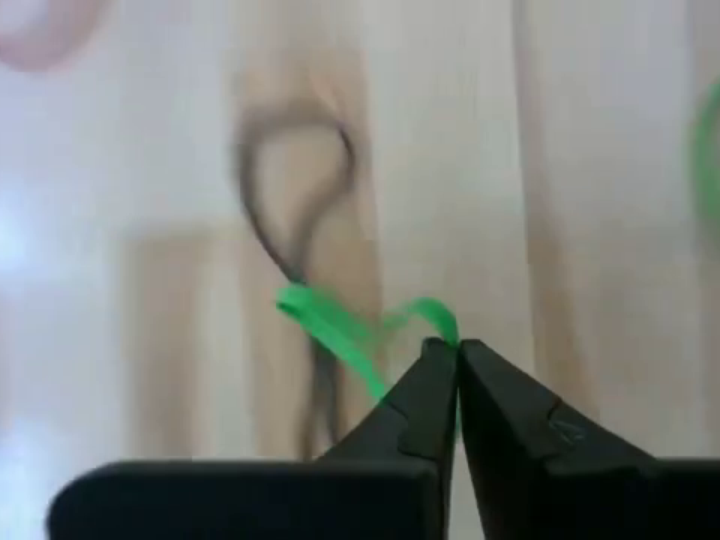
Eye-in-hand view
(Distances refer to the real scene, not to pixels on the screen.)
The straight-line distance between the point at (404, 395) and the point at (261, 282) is 8.3 centimeters.
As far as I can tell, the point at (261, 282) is 15.0 centimeters from the camera.
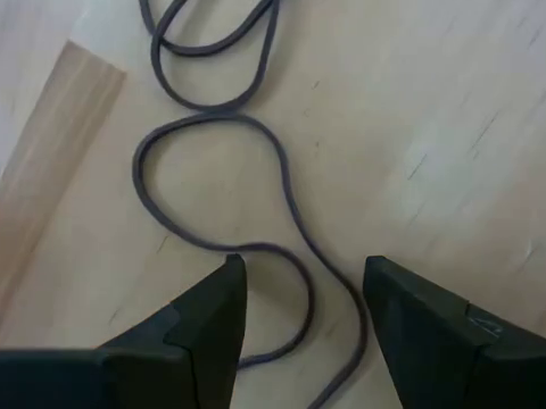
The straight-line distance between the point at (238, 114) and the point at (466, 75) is 6.3 centimeters.
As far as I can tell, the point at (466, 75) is 9.8 centimeters from the camera.
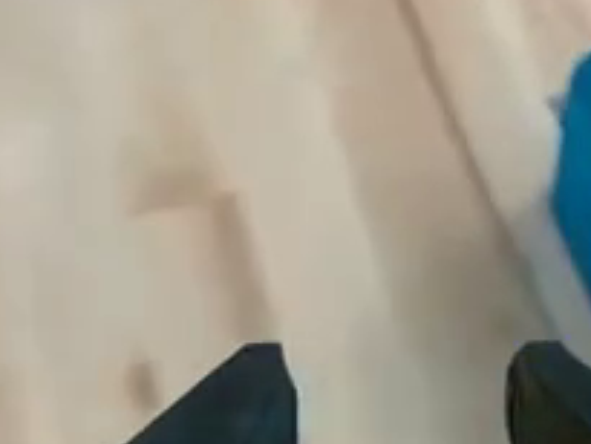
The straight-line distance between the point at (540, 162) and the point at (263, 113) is 11.1 centimeters.
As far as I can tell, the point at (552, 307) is 33.8 centimeters from the camera.
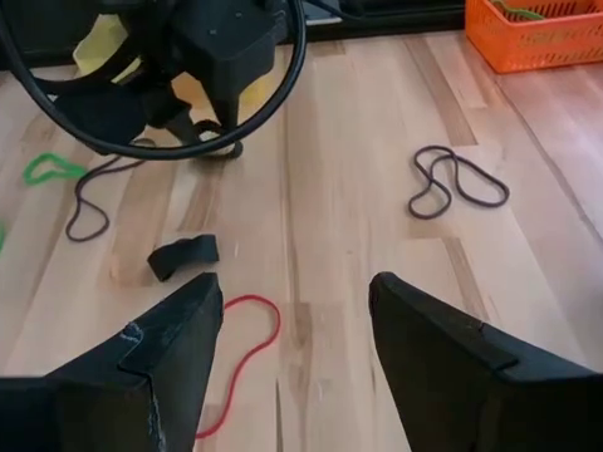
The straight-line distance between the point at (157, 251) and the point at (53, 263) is 9.3 centimeters.
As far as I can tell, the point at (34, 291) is 27.8 centimeters from the camera.
